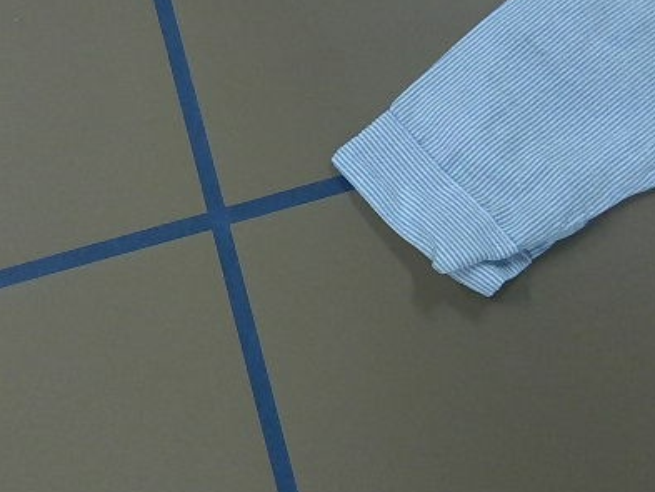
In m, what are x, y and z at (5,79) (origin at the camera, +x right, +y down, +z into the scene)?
(-0.186, -0.097, 0.443)

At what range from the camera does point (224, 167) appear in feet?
1.419

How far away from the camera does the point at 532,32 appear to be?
0.436 meters

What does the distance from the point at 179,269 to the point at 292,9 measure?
16.4cm

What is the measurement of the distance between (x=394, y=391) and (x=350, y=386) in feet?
0.075

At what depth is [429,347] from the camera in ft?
1.364

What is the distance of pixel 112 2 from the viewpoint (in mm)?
449

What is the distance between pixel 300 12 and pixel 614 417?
281 millimetres

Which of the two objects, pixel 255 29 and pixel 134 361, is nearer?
pixel 134 361

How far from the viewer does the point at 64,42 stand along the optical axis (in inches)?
17.54

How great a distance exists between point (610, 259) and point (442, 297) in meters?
0.093

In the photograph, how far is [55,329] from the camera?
42.0 centimetres

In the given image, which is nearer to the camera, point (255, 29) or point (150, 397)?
point (150, 397)

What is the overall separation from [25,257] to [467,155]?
0.818 feet

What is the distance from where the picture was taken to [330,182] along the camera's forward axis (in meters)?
0.431

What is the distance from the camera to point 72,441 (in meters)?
0.411

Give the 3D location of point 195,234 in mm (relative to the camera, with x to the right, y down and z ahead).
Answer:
(-73, -7, 427)

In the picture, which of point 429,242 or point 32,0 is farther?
point 32,0

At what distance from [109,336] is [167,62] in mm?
158

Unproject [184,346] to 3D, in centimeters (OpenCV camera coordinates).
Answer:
(-7.7, 5.3, 41.8)

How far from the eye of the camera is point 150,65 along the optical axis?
442mm
